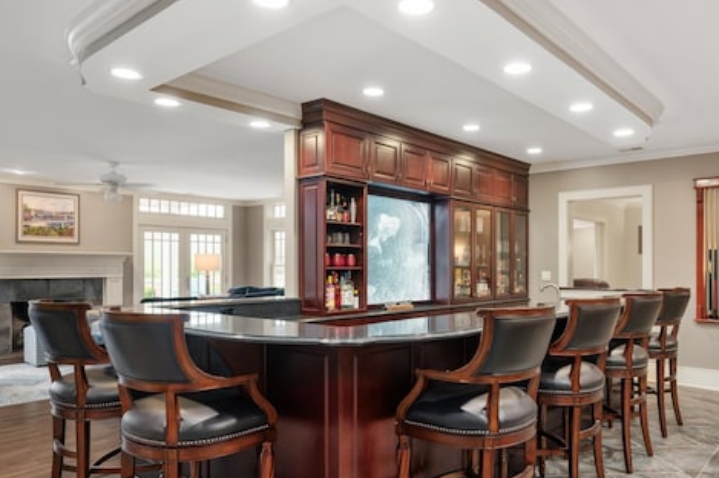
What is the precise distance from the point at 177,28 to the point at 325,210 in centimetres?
188

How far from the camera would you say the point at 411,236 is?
215 inches

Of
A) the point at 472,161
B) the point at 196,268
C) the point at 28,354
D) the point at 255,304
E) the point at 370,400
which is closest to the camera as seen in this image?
the point at 370,400

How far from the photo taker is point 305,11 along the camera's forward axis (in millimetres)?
2444

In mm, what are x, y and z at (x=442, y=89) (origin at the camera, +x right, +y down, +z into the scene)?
(589, -1051, 3962)

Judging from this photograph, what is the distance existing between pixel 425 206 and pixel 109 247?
5.79m

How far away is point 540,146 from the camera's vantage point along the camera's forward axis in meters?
5.78

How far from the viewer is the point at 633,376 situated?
3.27m

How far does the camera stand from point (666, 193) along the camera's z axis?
591cm

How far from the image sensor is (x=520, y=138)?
5470 millimetres

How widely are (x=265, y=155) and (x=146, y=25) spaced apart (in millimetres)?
3771

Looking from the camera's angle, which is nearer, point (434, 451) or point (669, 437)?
point (434, 451)

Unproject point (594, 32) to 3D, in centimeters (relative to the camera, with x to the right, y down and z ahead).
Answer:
(127, -111, 301)

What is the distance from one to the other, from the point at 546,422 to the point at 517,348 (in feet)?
5.67

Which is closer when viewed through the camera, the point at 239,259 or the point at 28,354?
the point at 28,354

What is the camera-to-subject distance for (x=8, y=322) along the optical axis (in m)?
8.03

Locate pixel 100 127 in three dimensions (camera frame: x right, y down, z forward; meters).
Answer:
(-2.35, -1.01, 5.25)

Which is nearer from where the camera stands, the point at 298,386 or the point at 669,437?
the point at 298,386

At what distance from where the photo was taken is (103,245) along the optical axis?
29.5 feet

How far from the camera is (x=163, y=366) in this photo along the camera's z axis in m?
1.91

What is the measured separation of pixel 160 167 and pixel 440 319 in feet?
18.1

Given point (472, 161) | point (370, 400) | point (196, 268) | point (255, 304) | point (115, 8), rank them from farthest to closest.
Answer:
1. point (196, 268)
2. point (472, 161)
3. point (255, 304)
4. point (115, 8)
5. point (370, 400)

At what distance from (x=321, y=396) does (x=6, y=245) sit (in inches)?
300
